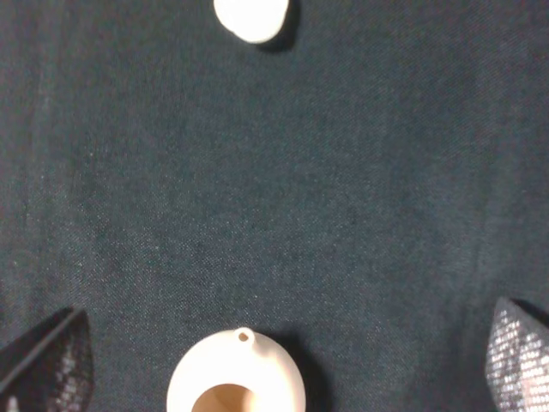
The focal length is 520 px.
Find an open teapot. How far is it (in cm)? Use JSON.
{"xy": [236, 381], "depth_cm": 30.7}
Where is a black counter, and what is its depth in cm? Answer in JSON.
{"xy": [386, 215], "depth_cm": 35.3}
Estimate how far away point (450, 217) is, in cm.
35.0
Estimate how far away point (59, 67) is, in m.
0.36
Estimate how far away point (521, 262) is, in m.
0.35
